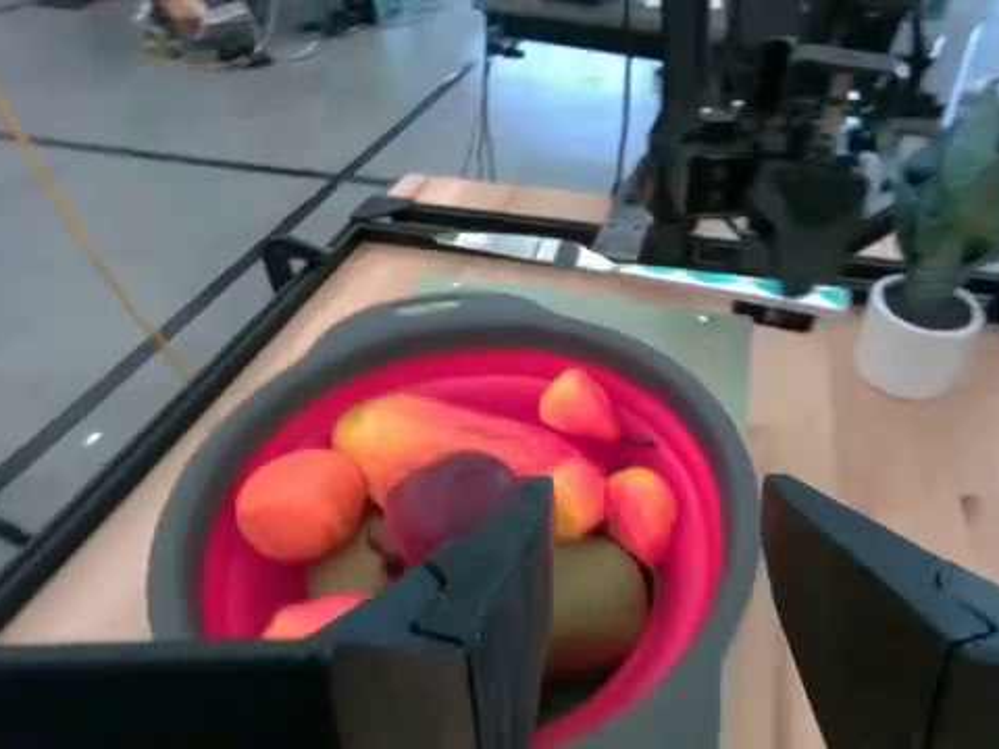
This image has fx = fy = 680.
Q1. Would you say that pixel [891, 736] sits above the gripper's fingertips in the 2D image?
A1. No.

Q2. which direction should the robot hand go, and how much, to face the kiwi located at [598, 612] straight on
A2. To aim the arm at the kiwi located at [598, 612], jog it 0.3 inches left and 3.9 inches down.

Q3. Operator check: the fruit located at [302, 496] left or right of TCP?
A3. In the photo, the fruit located at [302, 496] is found to the left of the gripper.

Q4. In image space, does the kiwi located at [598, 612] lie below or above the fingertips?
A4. The kiwi located at [598, 612] appears below the fingertips in the photo.

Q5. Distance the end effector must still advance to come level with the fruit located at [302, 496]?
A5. In the gripper's forward direction, the gap from the tips to the fruit located at [302, 496] measures 4.2 inches.

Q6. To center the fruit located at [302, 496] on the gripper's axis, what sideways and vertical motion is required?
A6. In the gripper's own frame, pointing the fingers straight at the fruit located at [302, 496] calls for a shift of 4.3 inches left and 2.4 inches down.

